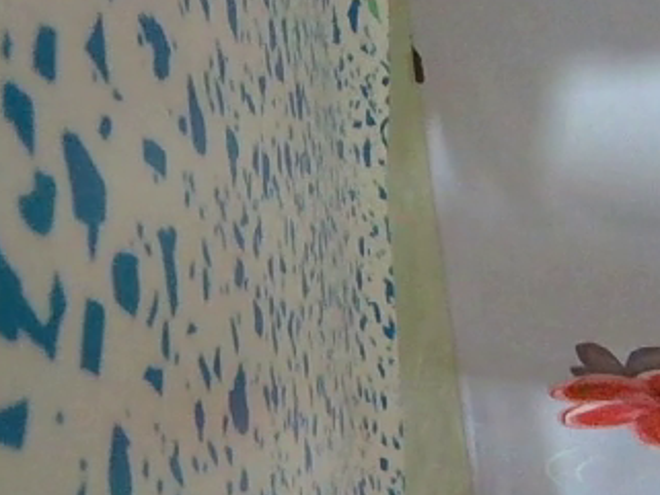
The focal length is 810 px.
Input: Judge whether the surface at (434,68) lies more than 200 mm away from the camera.
a) Yes b) No
Output: a) Yes
Input: From where the camera is, is the surface at (35,97) the more distant one compared to the surface at (519,46)?
a) Yes b) No
Output: b) No
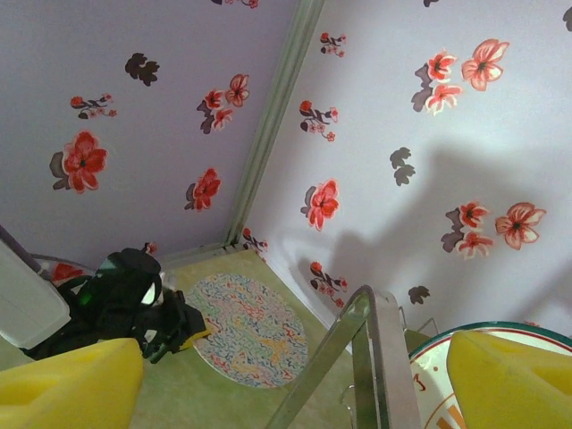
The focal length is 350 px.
Input: Judge whether the surface at (541,391) lies more than 38 mm away from the camera.
a) No b) Yes
Output: b) Yes
Input: From where the camera is, is the surface at (395,285) the more distant one compared to the surface at (24,381)?
a) No b) Yes
Output: b) Yes
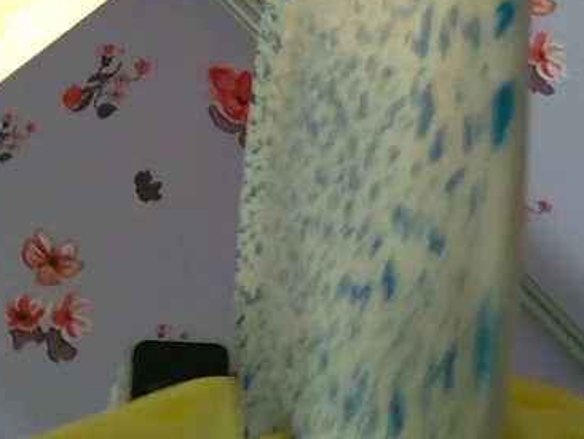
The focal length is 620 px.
Input: Judge whether the surface at (150,307) lies more than 330 mm away from the camera.
a) No b) Yes
Output: b) Yes
Input: From where the camera is, is the surface at (573,160) the more distant one compared to the surface at (117,348)?
a) No b) Yes
Output: a) No
